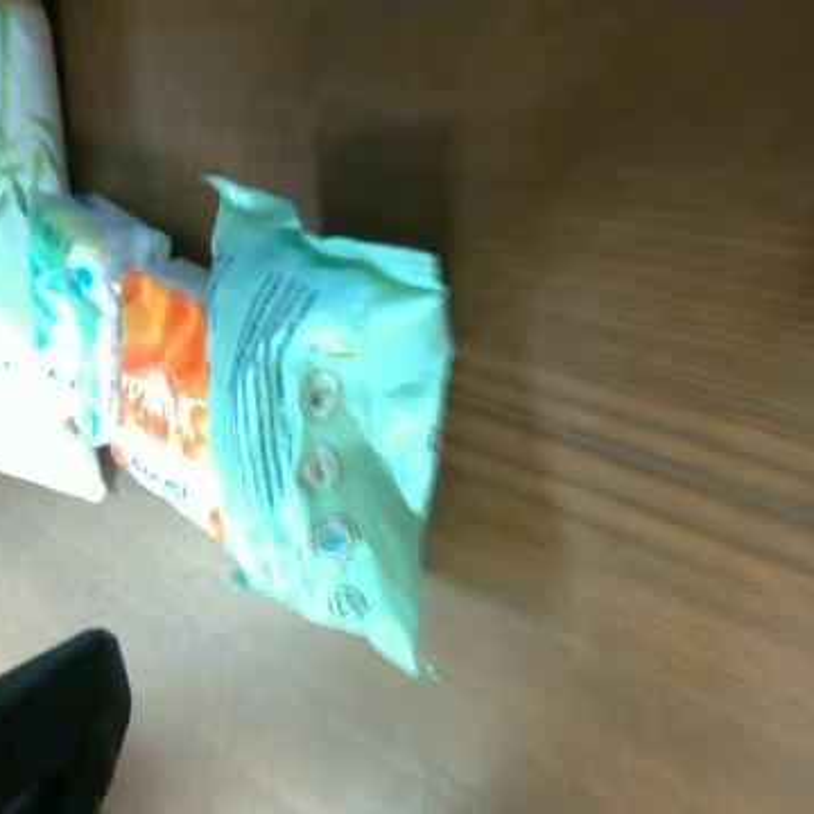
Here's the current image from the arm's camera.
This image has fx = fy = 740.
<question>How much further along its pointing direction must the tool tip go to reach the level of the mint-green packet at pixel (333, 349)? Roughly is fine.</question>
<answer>Around 8 centimeters.</answer>
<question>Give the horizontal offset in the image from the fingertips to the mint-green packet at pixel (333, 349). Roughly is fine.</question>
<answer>Left: 3 centimeters.</answer>
